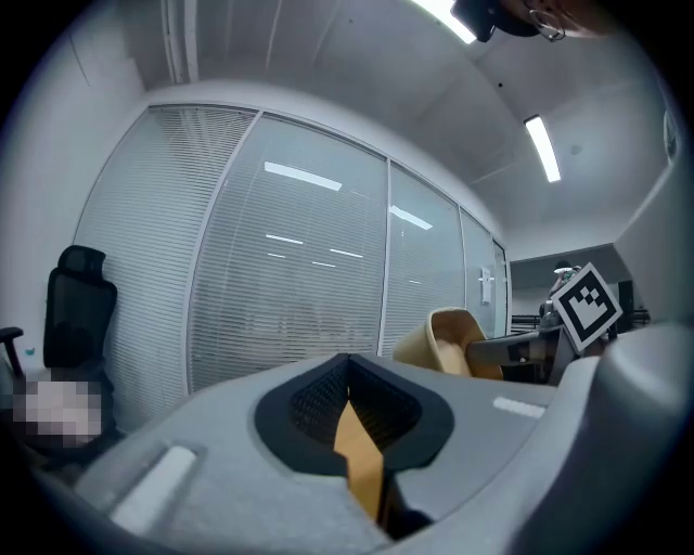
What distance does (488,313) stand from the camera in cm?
180.2

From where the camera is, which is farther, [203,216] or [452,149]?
[452,149]

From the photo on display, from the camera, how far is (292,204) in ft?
2.903

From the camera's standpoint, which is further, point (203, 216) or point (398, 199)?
point (398, 199)

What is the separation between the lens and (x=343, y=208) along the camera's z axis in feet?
3.344

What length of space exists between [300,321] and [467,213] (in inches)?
91.85

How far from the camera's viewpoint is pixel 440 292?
134.2cm

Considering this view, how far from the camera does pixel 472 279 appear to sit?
5.380 ft

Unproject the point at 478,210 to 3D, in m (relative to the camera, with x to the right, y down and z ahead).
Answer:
(2.005, -0.979, 1.993)

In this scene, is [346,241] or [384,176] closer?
[346,241]

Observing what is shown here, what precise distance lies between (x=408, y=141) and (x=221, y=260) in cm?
207.8

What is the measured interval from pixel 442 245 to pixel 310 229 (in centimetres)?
125.1

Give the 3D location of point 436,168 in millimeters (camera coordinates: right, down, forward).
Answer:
(1075, -1279, 1611)

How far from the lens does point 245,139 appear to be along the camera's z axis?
777 mm

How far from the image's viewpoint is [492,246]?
2096 millimetres

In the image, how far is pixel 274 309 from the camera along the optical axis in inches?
31.05

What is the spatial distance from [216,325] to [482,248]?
284.9 cm
